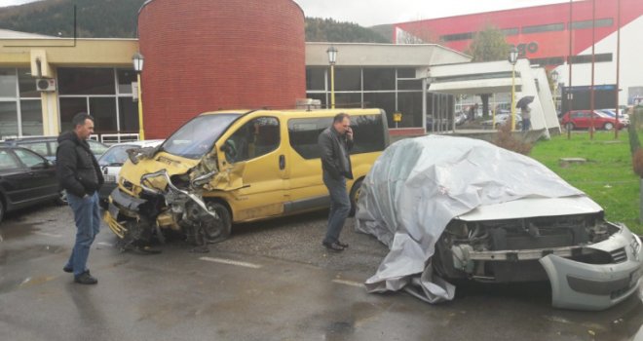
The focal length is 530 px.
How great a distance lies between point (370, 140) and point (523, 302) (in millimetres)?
4761

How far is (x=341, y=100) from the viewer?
89.5ft

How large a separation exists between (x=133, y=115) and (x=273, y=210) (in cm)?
1841

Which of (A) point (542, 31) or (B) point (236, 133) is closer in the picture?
(B) point (236, 133)

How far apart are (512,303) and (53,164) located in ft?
31.2

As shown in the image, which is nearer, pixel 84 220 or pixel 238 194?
pixel 84 220

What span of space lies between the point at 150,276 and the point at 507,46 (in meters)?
48.4

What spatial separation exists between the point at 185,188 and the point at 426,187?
322cm

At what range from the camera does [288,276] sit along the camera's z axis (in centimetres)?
598

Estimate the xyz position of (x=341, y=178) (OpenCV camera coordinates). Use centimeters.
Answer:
(26, 11, 687)

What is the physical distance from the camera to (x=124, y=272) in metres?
6.23

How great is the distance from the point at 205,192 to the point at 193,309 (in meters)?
2.53

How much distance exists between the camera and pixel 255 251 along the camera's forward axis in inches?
278

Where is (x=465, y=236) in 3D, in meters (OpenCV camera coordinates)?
(1.34, 0.61, 4.95)

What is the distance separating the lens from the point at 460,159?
234 inches

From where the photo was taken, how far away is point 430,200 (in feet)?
17.9

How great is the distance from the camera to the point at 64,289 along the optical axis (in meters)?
5.62

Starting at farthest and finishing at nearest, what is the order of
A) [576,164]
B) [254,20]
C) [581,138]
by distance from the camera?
1. [581,138]
2. [254,20]
3. [576,164]

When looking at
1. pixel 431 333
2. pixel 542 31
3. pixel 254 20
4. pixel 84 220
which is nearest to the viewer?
pixel 431 333

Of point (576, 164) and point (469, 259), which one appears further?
point (576, 164)

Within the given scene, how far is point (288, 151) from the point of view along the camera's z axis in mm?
8258

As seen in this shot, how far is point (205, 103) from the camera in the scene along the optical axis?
66.3 feet

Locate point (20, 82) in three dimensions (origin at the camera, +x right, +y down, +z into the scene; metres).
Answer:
(-13.62, -3.99, 24.11)
